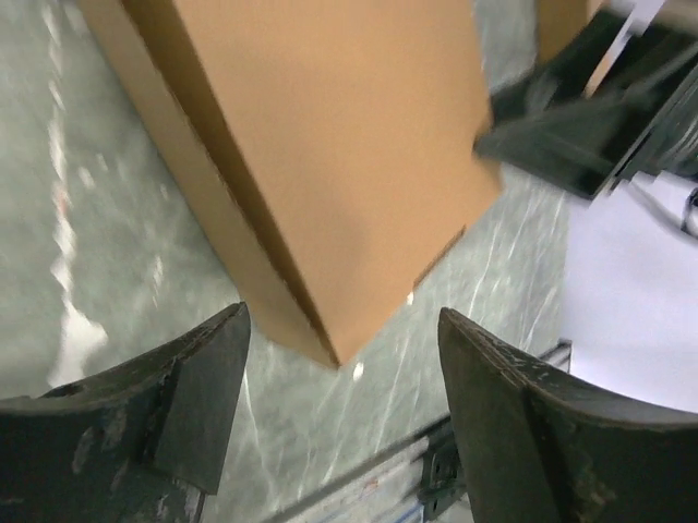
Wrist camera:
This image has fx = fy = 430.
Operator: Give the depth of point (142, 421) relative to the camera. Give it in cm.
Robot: 7.8 centimeters
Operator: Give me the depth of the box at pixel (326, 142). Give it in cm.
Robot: 17.3 centimeters
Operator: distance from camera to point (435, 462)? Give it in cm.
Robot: 36.9 centimeters
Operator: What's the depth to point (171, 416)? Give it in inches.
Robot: 3.5 inches
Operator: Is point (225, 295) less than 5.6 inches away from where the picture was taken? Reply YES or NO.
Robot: NO
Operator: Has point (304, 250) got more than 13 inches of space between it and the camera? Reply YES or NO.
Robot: NO
